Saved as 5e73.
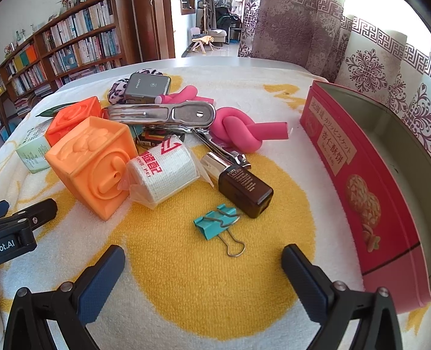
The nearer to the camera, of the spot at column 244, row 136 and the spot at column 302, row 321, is the spot at column 302, row 321.
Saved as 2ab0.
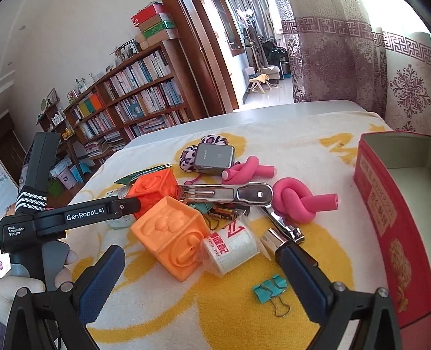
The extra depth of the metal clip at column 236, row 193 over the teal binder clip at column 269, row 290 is six centimetres.
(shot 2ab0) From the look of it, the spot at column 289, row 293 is twelve centimetres from the camera.
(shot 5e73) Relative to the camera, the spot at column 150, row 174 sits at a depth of eleven centimetres.
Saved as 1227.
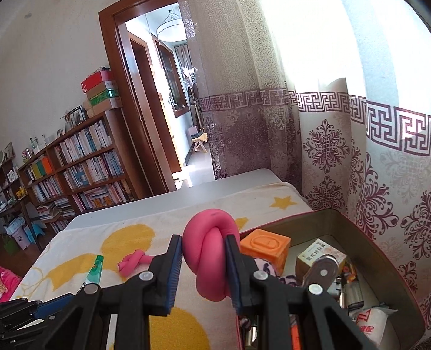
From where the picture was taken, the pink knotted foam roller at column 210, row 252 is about ten centimetres away.
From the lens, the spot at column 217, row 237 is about eleven centimetres away.
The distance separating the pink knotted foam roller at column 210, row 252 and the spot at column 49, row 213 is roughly two hundred thirty centimetres.
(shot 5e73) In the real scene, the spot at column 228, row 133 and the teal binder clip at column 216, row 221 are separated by nine centimetres, point to point.
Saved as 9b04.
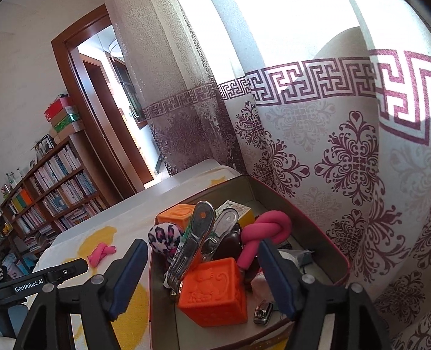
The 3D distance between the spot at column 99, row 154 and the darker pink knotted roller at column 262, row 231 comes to one hundred fifty-six centimetres.
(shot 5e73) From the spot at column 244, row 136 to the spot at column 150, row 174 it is nine centimetres.
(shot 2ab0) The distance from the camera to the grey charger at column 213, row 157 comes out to twenty-seven centimetres.
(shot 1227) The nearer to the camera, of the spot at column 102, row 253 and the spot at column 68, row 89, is the spot at column 102, row 253.
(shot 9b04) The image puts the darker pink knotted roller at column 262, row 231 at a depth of eighteen centimetres.
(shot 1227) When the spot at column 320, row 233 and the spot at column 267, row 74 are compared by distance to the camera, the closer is the spot at column 320, row 233.
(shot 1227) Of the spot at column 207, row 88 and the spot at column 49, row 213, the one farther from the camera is the spot at column 49, row 213.
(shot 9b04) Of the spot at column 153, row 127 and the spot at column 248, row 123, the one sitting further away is the spot at column 153, row 127.
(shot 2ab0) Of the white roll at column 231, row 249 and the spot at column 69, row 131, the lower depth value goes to the white roll at column 231, row 249.
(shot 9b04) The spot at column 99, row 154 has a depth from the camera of one hundred thirty-three centimetres.
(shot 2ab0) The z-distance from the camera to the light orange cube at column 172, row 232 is fifteen centimetres.
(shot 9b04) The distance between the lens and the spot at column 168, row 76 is fifty centimetres.
